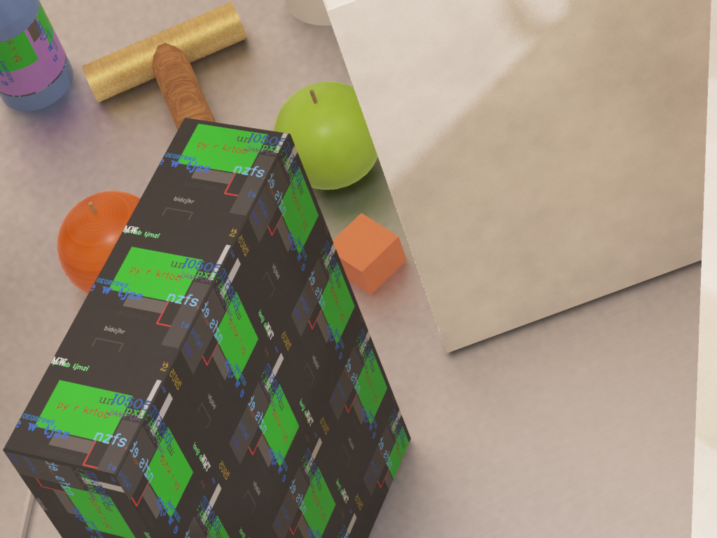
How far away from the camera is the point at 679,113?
1.115 m

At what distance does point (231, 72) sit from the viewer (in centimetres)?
140.4

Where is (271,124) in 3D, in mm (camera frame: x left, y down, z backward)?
(57, -95, -1365)

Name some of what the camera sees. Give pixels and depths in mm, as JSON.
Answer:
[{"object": "block", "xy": [368, 253], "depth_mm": 1249}]

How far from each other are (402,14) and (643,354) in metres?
0.283

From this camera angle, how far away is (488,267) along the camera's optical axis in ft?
3.833

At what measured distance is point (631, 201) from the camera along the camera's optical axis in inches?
45.60

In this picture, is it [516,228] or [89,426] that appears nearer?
[89,426]

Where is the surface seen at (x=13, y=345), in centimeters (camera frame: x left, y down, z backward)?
(21.5, 4.8, -130.1)

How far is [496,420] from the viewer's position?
3.878 feet

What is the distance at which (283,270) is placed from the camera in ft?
3.287

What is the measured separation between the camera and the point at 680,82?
3.600ft

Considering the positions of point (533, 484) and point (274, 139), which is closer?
point (274, 139)

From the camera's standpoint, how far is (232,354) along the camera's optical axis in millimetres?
967

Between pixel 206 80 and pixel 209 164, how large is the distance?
1.408 feet

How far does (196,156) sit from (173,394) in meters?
0.128

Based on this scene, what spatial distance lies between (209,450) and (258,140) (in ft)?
0.485

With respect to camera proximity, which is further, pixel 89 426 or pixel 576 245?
pixel 576 245
